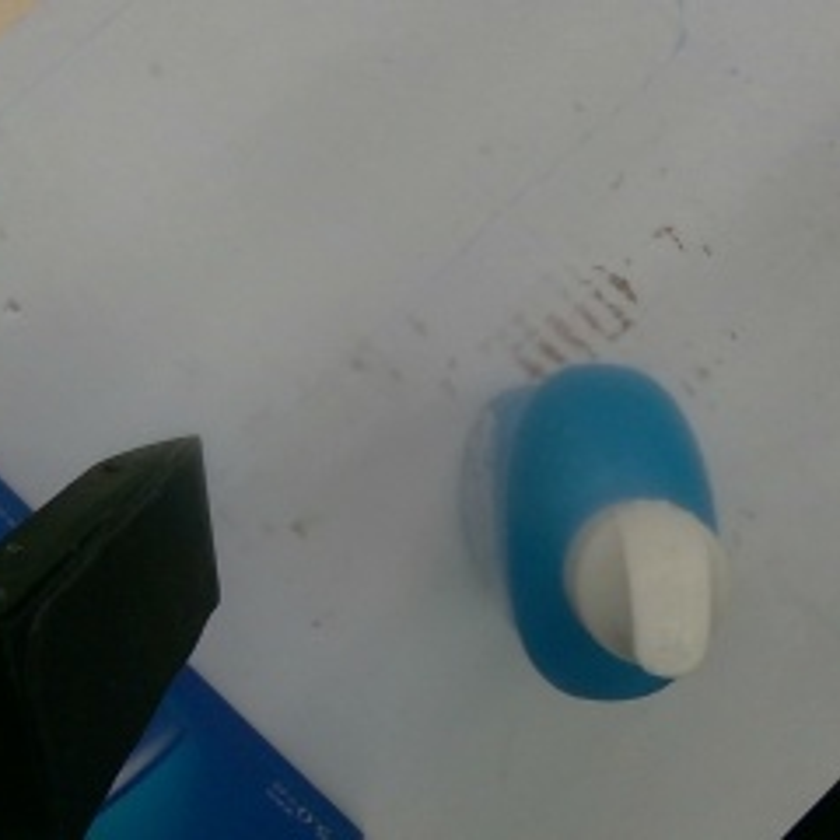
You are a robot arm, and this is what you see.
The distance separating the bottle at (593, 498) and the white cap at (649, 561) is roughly 22 mm.
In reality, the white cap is 29 mm wide.
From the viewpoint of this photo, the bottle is 165 mm away.
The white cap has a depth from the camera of 148 mm.
